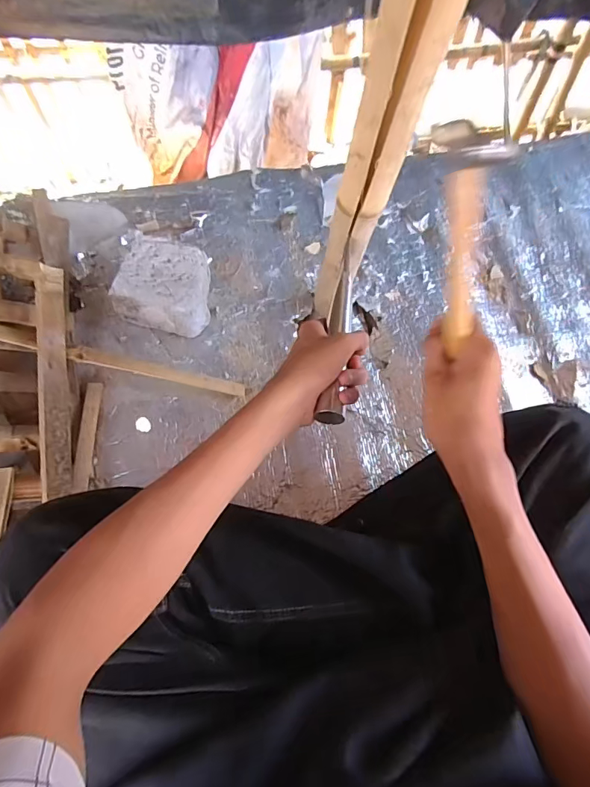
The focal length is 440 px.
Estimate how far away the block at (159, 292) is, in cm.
66.6
